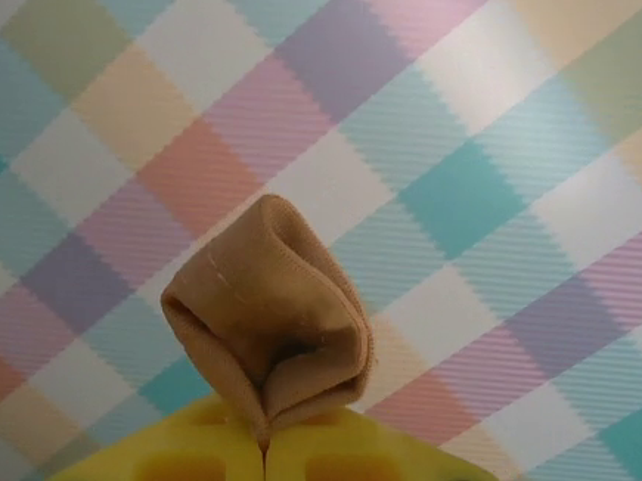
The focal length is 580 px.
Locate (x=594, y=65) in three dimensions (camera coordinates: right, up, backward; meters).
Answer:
(0.232, 0.150, -0.509)

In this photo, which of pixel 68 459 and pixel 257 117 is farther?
pixel 68 459

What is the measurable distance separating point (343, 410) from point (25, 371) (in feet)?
2.083

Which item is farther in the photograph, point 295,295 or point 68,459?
point 68,459

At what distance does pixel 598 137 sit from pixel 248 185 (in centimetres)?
31.6

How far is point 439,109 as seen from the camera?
1.705 ft

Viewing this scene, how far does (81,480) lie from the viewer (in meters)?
0.064

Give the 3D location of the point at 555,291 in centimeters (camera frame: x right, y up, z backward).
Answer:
(22.7, -4.8, -59.3)

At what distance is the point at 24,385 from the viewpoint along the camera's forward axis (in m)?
0.621

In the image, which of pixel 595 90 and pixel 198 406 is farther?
pixel 595 90

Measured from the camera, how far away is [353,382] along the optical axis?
0.258 feet

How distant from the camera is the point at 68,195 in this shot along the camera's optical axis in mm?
538

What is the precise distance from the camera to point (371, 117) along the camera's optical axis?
0.520m

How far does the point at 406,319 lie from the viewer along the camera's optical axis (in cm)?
60.2

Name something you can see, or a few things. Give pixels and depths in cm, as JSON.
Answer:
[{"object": "tan t-shirt", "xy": [269, 312], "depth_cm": 7.8}]

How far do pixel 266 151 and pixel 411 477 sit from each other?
0.478 metres

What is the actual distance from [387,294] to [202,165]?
0.221 metres

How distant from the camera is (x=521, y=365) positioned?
2.053 feet
